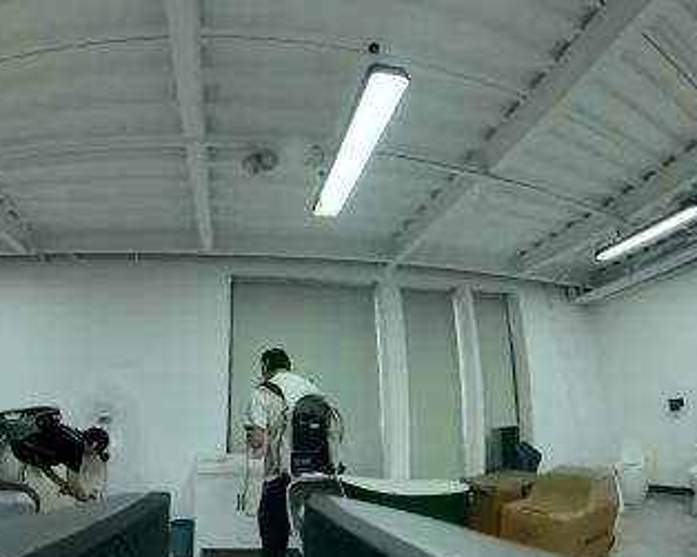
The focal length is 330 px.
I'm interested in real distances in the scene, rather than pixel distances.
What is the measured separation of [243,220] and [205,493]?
2.330 metres

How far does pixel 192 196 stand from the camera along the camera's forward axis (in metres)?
2.502

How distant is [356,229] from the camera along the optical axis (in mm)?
3358

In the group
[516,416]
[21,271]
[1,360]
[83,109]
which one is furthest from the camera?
[516,416]

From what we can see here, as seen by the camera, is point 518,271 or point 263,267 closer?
point 263,267

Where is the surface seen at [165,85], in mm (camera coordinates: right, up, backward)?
(-896, 1087, -1539)

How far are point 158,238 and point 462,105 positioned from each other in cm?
265.4

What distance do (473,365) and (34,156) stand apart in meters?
4.407

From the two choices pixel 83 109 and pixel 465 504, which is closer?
pixel 83 109

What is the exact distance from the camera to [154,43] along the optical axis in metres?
1.299

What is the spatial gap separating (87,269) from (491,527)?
4394mm

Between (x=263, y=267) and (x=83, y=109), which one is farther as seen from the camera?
(x=263, y=267)

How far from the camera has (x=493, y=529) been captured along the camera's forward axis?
7.797 ft

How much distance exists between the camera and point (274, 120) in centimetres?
195.5

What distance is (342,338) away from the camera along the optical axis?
3.453 meters

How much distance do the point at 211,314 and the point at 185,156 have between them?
1480mm

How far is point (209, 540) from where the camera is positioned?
5.911 ft

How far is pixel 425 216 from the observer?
3.062 m

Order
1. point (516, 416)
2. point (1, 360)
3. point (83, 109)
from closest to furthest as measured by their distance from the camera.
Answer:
point (83, 109) < point (1, 360) < point (516, 416)

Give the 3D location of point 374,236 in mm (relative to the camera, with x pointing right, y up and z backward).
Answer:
(260, 421, -3506)

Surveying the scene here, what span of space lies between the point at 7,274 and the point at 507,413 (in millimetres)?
5824

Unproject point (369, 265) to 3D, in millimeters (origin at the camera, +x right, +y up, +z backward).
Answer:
(227, 143, -3715)

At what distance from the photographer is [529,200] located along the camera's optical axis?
9.909 ft
